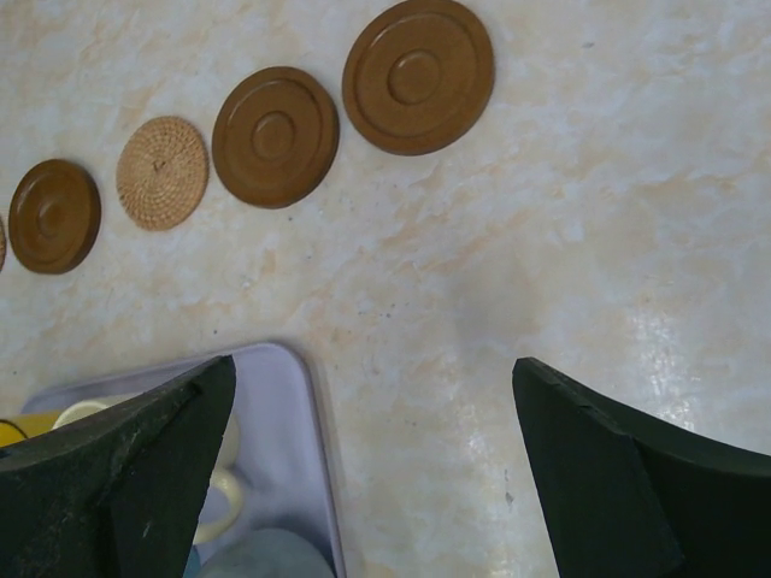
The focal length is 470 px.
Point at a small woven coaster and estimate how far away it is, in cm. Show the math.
Location: (162, 177)
Edges: (162, 117), (162, 229)
Size in pixels = 229 - 117 = 112 px
Real size ≈ 9.8 cm
Distance from the camera = focal length · real size / size in pixels = 470 · 9.8 / 112 = 41.1 cm
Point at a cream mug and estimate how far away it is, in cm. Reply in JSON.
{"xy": [223, 481], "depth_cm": 34.1}
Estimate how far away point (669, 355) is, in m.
0.274
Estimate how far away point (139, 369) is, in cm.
40.0
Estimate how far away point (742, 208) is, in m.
0.266
